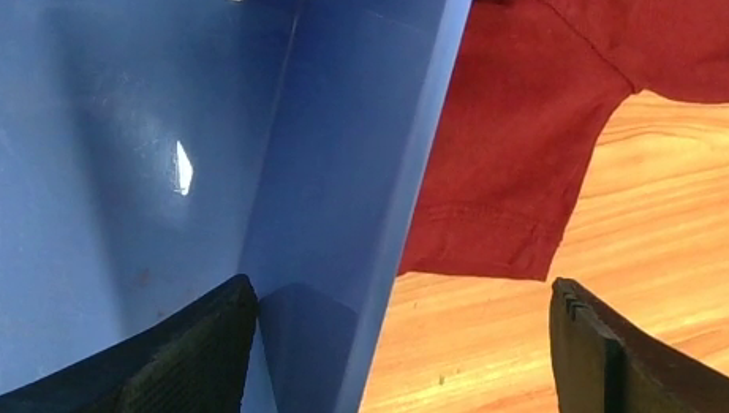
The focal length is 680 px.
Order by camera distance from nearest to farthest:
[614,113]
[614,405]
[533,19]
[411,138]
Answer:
[614,405]
[411,138]
[533,19]
[614,113]

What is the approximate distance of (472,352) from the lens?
1.034 feet

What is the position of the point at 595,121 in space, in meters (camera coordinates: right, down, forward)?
(0.107, -0.039, 0.305)

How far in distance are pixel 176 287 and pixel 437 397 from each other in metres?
0.162

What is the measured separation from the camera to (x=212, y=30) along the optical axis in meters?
0.191

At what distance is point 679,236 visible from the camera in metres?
0.351

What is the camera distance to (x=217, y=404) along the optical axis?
0.396ft

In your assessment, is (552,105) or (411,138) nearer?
(411,138)

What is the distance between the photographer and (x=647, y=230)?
341 millimetres

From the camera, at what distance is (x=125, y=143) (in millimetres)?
187

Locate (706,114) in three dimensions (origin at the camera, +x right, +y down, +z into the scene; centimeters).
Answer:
(18.0, -4.8, 34.1)

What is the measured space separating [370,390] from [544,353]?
0.093 meters

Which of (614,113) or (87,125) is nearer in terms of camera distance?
(87,125)

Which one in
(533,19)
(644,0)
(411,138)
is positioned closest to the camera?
(411,138)

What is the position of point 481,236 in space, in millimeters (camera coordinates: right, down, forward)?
(52, 13, 296)

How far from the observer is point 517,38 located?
261 mm

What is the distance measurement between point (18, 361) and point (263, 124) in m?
0.087

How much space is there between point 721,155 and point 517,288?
14.2cm

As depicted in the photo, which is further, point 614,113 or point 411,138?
point 614,113

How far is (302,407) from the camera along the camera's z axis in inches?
5.12

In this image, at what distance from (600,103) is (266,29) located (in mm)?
171

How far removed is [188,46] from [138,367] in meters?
0.115

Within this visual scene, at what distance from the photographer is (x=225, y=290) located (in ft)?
0.447
